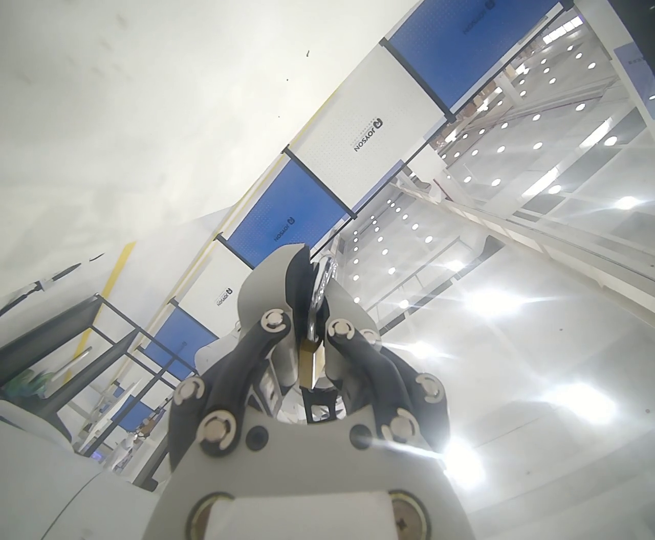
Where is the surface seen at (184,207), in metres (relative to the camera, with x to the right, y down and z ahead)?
(-0.205, -0.096, 0.372)

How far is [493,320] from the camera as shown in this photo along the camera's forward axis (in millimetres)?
5509

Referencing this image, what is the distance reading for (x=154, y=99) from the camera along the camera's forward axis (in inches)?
6.48

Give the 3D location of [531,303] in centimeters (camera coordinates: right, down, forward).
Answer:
(470.9, 73.3, 518.1)

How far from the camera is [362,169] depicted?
2.759 m

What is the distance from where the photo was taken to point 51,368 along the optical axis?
213.5 cm

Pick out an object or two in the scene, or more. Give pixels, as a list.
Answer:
- shackle (319, 280)

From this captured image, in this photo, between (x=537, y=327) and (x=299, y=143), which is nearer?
(x=299, y=143)

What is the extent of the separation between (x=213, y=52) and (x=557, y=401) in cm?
687.6

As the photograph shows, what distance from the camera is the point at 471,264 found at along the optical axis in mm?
6219

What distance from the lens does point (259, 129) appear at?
353 mm

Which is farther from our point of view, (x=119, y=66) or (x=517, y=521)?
(x=517, y=521)

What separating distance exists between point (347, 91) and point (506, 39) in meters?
1.549

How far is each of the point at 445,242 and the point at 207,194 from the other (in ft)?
24.000

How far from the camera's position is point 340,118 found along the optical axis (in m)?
2.592

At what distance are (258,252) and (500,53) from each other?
11.033ft

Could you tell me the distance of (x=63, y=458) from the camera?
0.310 metres

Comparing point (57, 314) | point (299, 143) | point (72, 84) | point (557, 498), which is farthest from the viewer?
point (557, 498)
